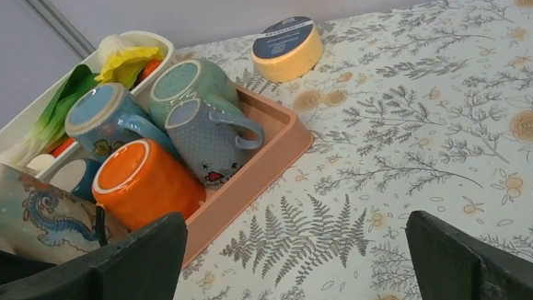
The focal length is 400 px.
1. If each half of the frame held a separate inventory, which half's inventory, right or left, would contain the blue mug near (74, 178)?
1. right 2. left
2
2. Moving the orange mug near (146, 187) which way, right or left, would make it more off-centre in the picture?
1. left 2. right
1
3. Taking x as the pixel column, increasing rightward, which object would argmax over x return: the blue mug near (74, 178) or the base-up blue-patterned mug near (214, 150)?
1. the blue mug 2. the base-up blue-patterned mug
2
